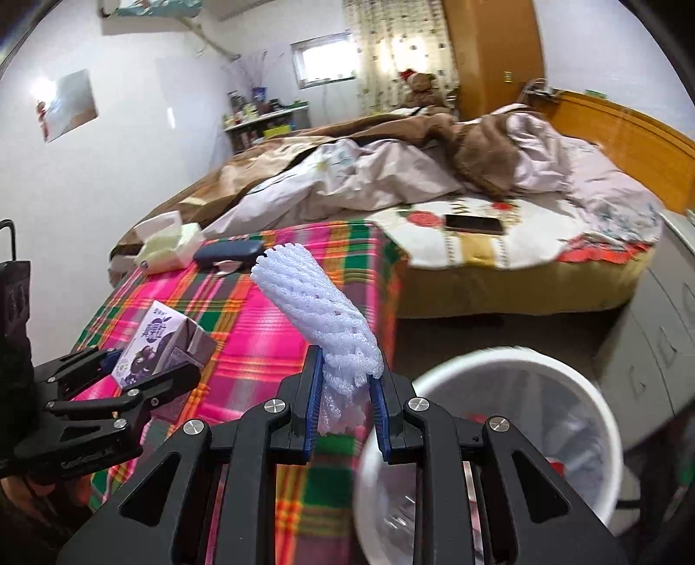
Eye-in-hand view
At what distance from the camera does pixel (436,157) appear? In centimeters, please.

69.0 centimeters

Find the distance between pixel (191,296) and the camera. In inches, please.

14.9 inches

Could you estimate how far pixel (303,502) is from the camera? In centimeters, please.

15.5 centimeters

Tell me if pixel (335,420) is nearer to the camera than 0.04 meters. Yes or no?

no

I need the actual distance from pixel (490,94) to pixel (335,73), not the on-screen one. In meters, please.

1.494 meters

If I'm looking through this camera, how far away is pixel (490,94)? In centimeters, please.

121.7 centimeters

